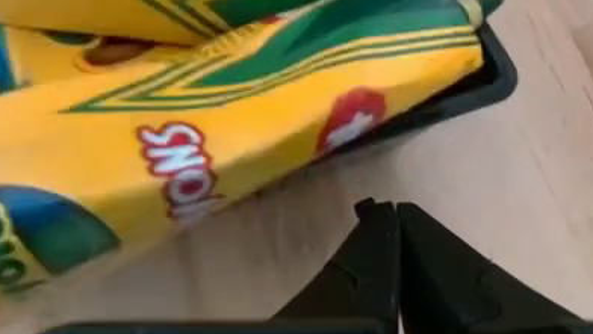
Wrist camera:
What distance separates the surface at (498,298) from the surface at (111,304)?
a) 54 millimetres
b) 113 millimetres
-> b)
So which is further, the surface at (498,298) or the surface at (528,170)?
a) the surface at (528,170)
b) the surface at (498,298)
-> a)
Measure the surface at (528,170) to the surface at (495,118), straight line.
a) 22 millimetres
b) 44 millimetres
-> a)
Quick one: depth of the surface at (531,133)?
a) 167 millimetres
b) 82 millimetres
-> a)
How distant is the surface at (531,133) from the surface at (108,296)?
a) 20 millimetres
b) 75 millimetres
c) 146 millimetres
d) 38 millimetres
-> c)
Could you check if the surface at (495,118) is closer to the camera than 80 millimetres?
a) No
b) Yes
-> a)
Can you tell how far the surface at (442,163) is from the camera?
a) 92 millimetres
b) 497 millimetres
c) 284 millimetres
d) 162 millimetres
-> d)
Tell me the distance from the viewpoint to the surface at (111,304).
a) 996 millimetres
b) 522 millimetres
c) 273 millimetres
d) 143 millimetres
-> d)
